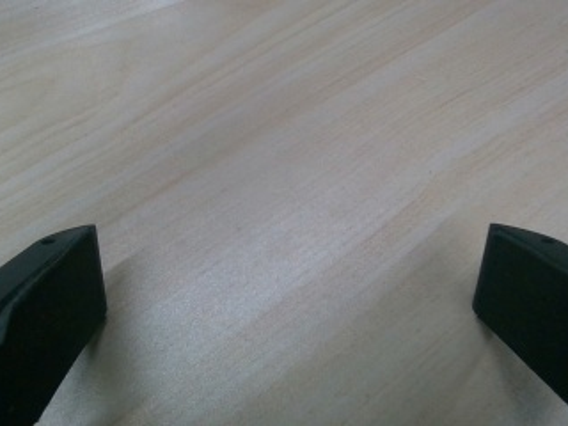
The spot at pixel (245, 27) lies at roughly 5.7 in from the camera.
The camera's distance to the spot at pixel (20, 25) comes out to 5.5 in.
Comparing how far the spot at pixel (513, 238) and the spot at pixel (430, 210) are from the camera, the farther is the spot at pixel (430, 210).
Depth-wise, the spot at pixel (357, 343) exceeds the spot at pixel (554, 322) by 1.0 in.
Going straight from the spot at pixel (513, 238) to the spot at pixel (554, 322) covers 0.7 in.
By my estimate, the spot at pixel (345, 327) is 3.9 in from the camera.
A string stretched from the spot at pixel (245, 27) to the spot at pixel (430, 210) would measure 3.7 in.
Going straight from the spot at pixel (20, 25) to the spot at pixel (345, 327) covers 6.3 in.
